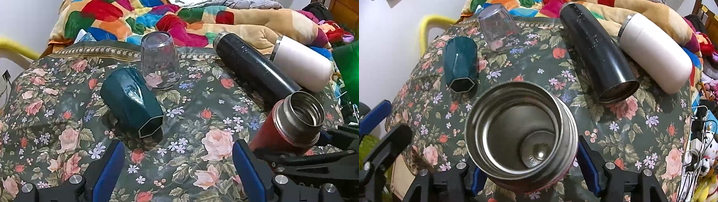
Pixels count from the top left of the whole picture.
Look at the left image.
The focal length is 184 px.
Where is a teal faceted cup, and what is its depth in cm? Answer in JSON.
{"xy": [130, 103], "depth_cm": 22.9}
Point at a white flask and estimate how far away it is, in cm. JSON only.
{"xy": [300, 63], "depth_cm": 30.4}
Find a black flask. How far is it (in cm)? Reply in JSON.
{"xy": [253, 67], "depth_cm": 29.8}
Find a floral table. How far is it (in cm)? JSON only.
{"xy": [178, 201], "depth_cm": 19.3}
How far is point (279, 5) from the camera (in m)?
0.76
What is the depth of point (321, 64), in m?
0.28
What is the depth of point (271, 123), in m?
0.15
